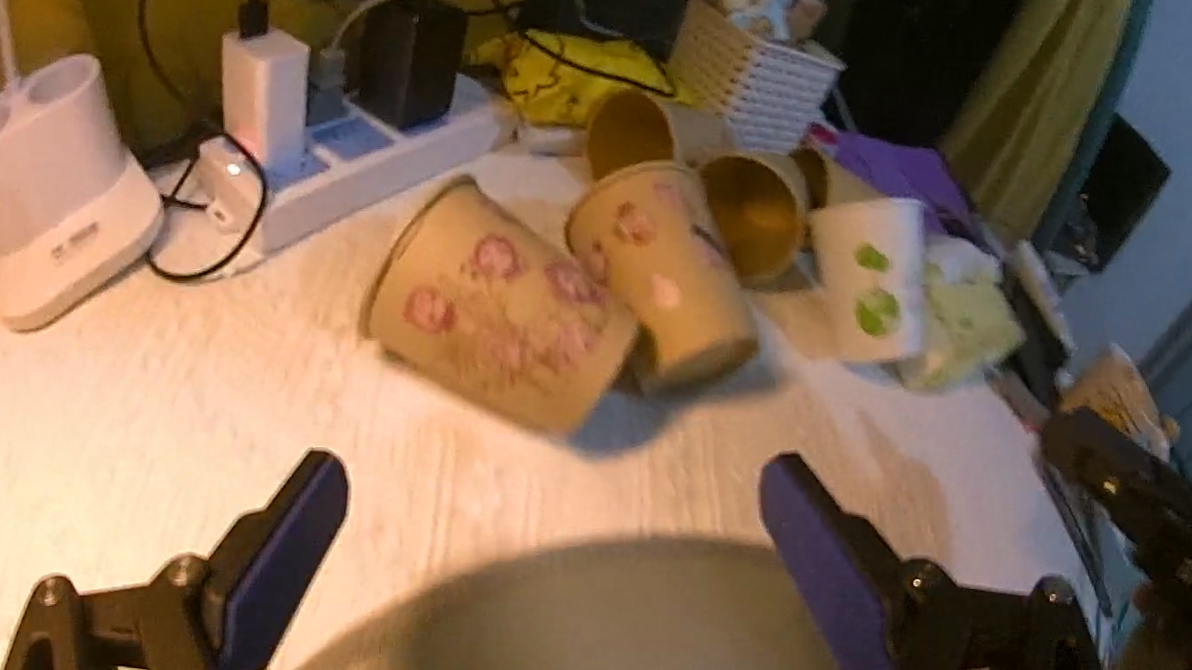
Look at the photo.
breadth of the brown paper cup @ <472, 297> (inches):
3
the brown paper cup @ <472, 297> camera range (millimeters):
168
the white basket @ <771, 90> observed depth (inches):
13
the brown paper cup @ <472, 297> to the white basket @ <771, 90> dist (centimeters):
29
